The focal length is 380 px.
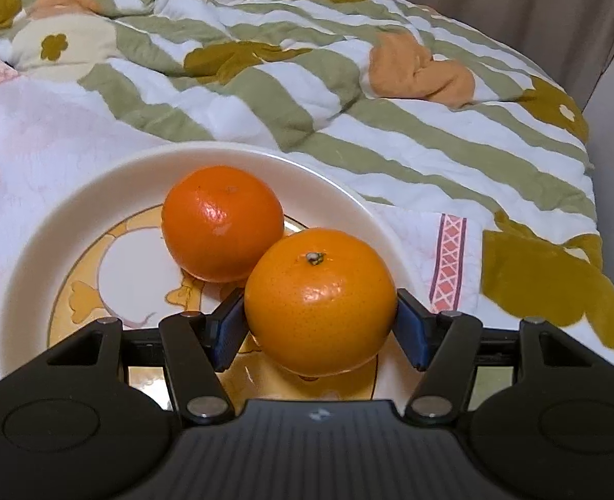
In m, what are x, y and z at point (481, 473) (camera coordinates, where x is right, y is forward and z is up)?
(0.024, 0.043, -0.032)

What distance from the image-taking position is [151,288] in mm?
182

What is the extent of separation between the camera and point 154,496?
0.129ft

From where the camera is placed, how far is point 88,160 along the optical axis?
0.226 metres

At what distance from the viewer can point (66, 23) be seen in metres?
0.568

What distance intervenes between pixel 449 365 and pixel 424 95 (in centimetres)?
65.9

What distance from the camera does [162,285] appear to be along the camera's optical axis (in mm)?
184

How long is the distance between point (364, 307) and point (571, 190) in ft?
1.977

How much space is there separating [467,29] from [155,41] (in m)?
0.801

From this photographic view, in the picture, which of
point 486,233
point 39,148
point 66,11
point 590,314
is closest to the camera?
point 39,148

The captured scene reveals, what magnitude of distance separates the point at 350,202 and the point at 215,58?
51.6 cm

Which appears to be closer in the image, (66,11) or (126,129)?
(126,129)

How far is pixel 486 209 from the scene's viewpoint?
0.443 meters

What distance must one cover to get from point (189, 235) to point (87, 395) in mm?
113

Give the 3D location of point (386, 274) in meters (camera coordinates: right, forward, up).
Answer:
(0.027, 0.128, -0.009)

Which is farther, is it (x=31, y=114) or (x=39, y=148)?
(x=31, y=114)

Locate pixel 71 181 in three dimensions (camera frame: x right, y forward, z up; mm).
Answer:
(-154, 213, 40)

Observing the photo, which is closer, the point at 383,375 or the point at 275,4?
the point at 383,375

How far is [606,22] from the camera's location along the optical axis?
67.9cm

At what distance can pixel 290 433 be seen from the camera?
5.5 centimetres

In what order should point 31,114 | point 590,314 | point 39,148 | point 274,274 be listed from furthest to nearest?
point 590,314
point 31,114
point 39,148
point 274,274

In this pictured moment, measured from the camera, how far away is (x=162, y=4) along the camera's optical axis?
2.233 ft

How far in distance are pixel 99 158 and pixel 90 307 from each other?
113mm
